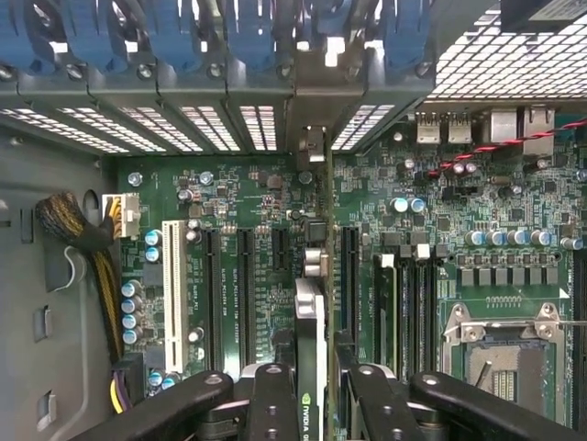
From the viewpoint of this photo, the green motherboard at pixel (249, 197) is 0.212 metres away.
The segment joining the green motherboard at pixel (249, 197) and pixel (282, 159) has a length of 0.030 metres.
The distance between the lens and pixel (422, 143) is 0.201 metres.
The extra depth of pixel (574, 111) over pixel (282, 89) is 0.087 metres.
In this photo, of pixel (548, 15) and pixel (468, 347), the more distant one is pixel (468, 347).
